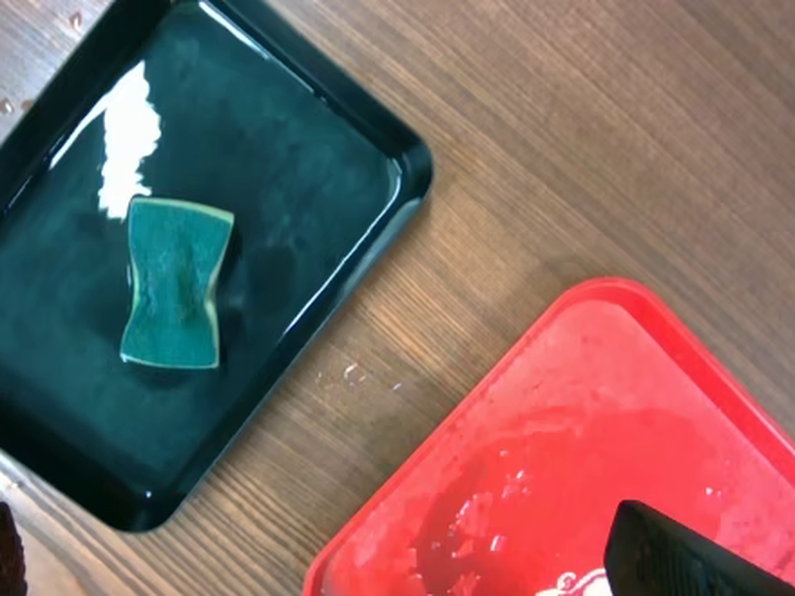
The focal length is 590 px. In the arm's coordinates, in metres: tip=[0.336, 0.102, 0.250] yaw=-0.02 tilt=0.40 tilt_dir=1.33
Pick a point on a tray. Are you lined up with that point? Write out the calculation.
Tray: pixel (196, 109)
Where the gripper would land: (274, 354)
Error right in the picture ≈ -0.045 m
Error up in the picture ≈ 0.142 m
Picture right, in the arm's axes = (cos(yaw), sin(yaw)) = (cos(-0.02), sin(-0.02)) = (1.000, -0.020)
Picture up, in the arm's axes = (-sin(yaw), cos(yaw)) = (0.020, 1.000)
Move = error right × picture right + error up × picture up = -0.045 × (1.000, -0.020) + 0.142 × (0.020, 1.000) = (-0.042, 0.143) m
Goal = tip + move = (0.336, 0.102) + (-0.042, 0.143) = (0.294, 0.245) m
Distance to move = √((-0.042)² + 0.143²) = 0.149 m
Lined up (within 0.02 m)? 0.149 ≥ 0.02, so no
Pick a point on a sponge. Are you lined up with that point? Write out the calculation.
Sponge: pixel (180, 229)
Where the gripper would land: (274, 354)
Error right in the picture ≈ -0.050 m
Error up in the picture ≈ 0.071 m
Picture right, in the arm's axes = (cos(yaw), sin(yaw)) = (cos(-0.02), sin(-0.02)) = (1.000, -0.020)
Picture up, in the arm's axes = (-sin(yaw), cos(yaw)) = (0.020, 1.000)
Move = error right × picture right + error up × picture up = -0.050 × (1.000, -0.020) + 0.071 × (0.020, 1.000) = (-0.049, 0.072) m
Goal = tip + move = (0.336, 0.102) + (-0.049, 0.072) = (0.287, 0.174) m
Distance to move = √((-0.049)² + 0.072²) = 0.087 m
Lined up (within 0.02 m)? 0.087 ≥ 0.02, so no
